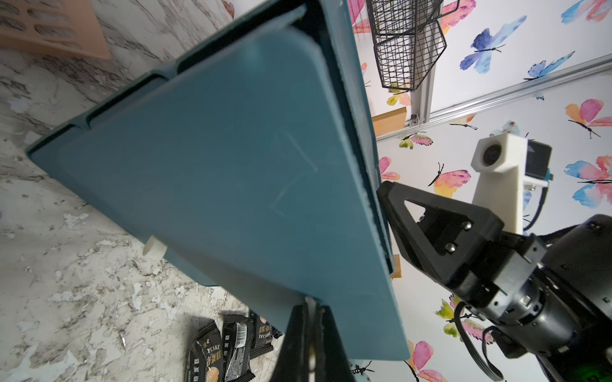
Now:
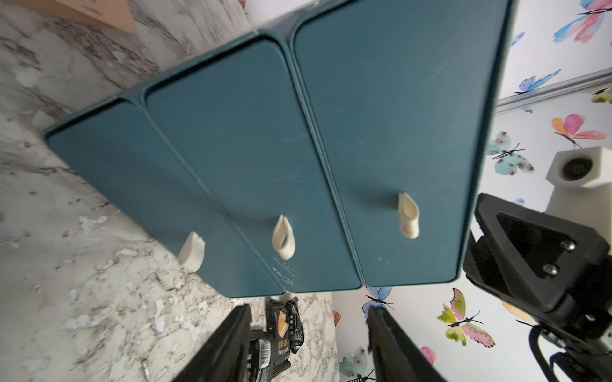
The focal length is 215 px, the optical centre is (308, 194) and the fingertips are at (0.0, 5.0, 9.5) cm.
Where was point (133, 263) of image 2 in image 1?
[111, 252]
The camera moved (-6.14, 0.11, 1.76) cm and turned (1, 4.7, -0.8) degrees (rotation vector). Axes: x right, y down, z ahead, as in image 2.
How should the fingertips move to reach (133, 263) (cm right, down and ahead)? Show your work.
In image 1: (111, 252)
Lens distortion: small
With the camera's turn undone = (111, 252) rotated by (-1, -4.7, 0.8) degrees = (74, 258)
Shift in x = 74 - 133 = -59 px
Pixels from centre = 74 - 308 = -234 px
Depth = (focal length * move right - pixels from centre * move ahead) / shift = (215 * (-6.14) - (-234) * 1.76) / (-59) = (-1320.1 - (-411.84)) / (-59) = -908.26 / (-59) = 15.4 cm
Right of the camera ≈ -12.7 cm
Down from the camera ≈ 4.6 cm
Offset = (right, down, depth) - fingertips = (-12.7, 4.6, 15.4) - (0.0, 5.0, 9.5) = (-12.7, -0.4, 5.9) cm
If I closed now, would that point be between the fingertips? no
